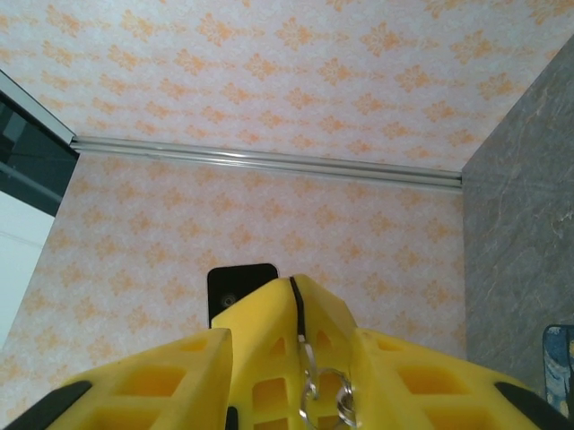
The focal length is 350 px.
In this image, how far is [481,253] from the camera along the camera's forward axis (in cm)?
59.7

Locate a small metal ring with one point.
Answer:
[321, 394]

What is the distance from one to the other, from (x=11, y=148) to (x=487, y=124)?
8.952 feet

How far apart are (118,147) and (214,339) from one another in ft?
3.035

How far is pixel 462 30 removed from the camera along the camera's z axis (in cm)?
45.6

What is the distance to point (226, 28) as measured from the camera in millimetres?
516

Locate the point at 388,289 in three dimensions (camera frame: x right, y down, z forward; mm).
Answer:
(205, 163, 733)

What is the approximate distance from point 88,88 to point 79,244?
14.07 inches

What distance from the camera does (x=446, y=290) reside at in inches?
28.46

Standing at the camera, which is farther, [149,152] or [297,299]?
[149,152]

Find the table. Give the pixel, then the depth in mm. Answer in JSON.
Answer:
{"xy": [386, 242], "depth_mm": 770}

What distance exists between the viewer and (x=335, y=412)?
0.104 m

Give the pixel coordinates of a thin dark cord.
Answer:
(299, 313)

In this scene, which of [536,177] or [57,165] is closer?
[536,177]

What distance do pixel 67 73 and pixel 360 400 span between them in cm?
80.5

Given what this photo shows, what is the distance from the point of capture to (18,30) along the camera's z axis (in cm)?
59.0

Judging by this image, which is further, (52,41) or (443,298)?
(443,298)

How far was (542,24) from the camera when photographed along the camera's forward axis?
43.0 cm

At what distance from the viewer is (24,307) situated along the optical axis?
0.778m

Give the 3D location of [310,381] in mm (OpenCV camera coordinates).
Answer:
(6, 48, 98)
